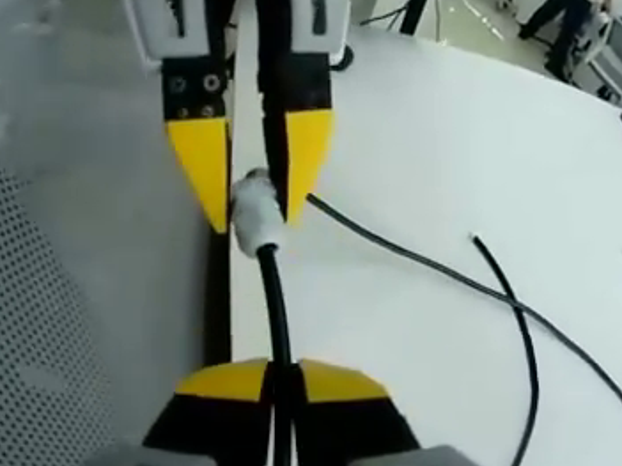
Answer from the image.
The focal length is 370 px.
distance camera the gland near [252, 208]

The estimated depth of the gland near [252, 208] from the camera is 140 mm.

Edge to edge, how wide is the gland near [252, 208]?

The width across the gland near [252, 208] works out to 17 mm.

